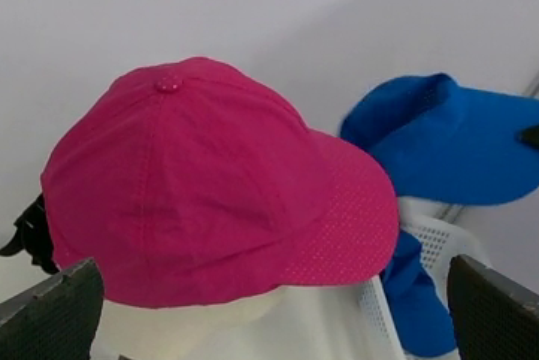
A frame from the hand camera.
After rotating this photo by 180 degrees, is the pink cap at (193, 182) to the left or right of the blue hat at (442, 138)? right
Suppose a depth sensor's output is colored so far things are bright and near things are dark. Which of the pink cap at (193, 182) or the blue hat shows up brighter? the blue hat
If you set aside whichever of the pink cap at (193, 182) and the blue hat is farther from the camera, is the blue hat what remains? no
To push the blue hat toward the pink cap at (193, 182), which side of the blue hat does my hand go on, left or right, from the camera's view? right
